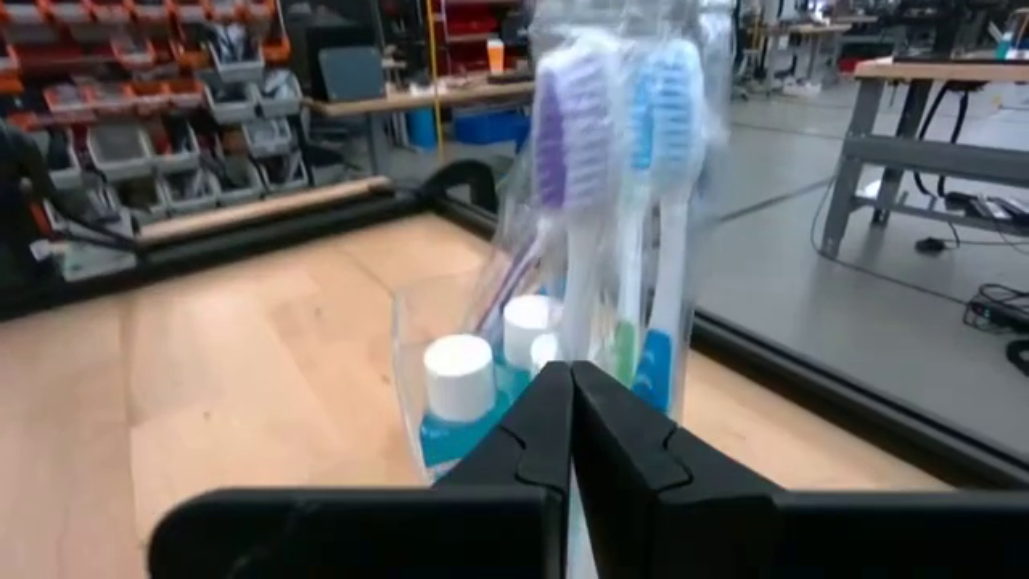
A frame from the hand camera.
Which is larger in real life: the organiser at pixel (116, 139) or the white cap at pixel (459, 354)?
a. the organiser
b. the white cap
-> a. the organiser
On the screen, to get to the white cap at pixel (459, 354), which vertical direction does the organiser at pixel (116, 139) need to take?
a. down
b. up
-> a. down
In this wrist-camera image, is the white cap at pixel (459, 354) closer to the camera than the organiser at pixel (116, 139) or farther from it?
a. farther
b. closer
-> b. closer
